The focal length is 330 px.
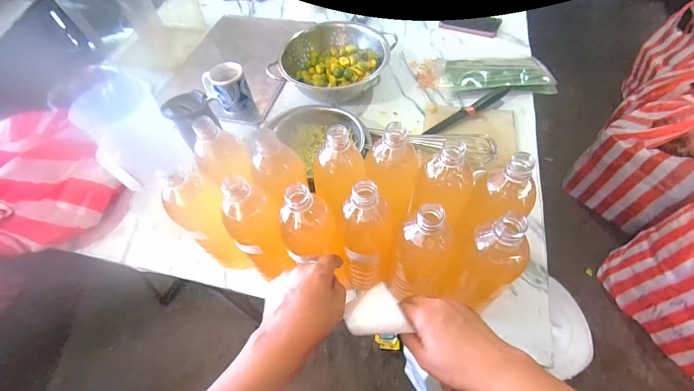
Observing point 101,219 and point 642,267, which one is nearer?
point 101,219

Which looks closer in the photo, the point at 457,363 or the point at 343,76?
the point at 457,363

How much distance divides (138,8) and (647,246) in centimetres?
164.8

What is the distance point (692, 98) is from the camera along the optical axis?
1.153 m

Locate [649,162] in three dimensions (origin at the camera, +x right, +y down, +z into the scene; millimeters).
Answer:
(1024, -111, 1112)

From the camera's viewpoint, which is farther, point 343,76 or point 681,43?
point 681,43

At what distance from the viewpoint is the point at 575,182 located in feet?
4.551

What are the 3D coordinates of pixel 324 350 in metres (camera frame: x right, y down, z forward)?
(-0.079, 0.555, 1.175)

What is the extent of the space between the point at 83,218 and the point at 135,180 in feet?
0.481

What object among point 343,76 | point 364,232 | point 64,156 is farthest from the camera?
point 343,76

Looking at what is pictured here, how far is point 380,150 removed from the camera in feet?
1.462

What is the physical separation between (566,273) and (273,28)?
62.69 inches

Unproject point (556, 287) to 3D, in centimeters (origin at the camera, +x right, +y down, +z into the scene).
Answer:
(58.3, 25.6, 91.7)

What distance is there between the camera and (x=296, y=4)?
1.130 meters

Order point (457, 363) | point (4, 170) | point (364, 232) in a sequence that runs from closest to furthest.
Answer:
point (457, 363)
point (364, 232)
point (4, 170)

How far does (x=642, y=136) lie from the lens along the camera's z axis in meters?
1.106

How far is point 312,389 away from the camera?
43.45 inches

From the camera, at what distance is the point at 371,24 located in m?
1.035

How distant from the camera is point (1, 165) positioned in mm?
598

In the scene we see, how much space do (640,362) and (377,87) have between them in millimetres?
1265

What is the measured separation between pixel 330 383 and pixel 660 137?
1.374 meters

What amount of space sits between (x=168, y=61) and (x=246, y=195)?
79.8 cm

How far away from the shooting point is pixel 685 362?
1010 mm
